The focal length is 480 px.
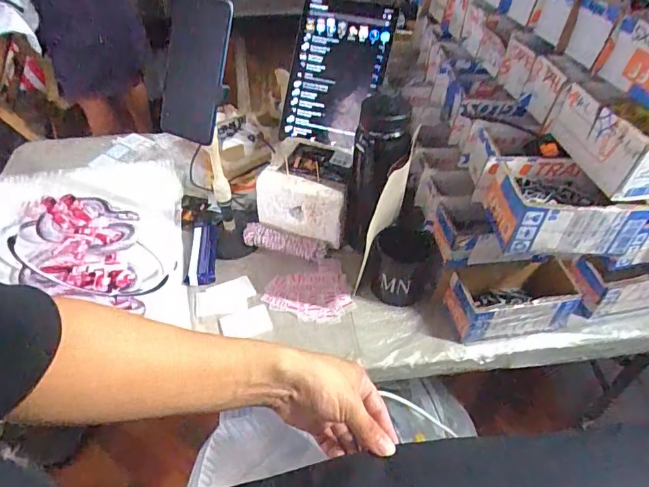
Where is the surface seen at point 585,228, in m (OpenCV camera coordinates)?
(0.297, -0.017, 0.543)

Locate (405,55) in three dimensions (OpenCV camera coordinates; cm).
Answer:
(17.2, -40.2, 102.4)

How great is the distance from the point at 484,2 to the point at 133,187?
2.225ft

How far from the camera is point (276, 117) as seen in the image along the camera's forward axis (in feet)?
3.74

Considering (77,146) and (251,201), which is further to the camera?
(77,146)

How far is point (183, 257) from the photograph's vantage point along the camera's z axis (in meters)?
0.80

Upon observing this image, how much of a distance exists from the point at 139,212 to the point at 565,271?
0.71 m

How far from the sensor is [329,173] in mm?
759

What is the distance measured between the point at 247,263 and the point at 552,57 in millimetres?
522

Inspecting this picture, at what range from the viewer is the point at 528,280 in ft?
2.37

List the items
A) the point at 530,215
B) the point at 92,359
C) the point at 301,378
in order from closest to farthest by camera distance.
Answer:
the point at 92,359 < the point at 301,378 < the point at 530,215

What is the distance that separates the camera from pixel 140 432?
1.41m

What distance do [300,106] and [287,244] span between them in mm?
252

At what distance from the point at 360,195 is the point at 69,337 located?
463 millimetres

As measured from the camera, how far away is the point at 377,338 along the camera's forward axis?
68.2 cm

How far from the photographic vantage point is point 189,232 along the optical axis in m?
0.82

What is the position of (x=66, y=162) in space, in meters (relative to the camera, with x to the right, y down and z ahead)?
(-0.539, -0.168, 0.999)

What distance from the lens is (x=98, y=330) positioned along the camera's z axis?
0.36 m

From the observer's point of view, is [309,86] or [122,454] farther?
[122,454]

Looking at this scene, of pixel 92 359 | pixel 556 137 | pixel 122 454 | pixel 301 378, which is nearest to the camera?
pixel 92 359

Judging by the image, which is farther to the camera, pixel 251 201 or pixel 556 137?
pixel 251 201

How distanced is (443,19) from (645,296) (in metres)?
0.56

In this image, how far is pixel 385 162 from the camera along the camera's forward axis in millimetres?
669
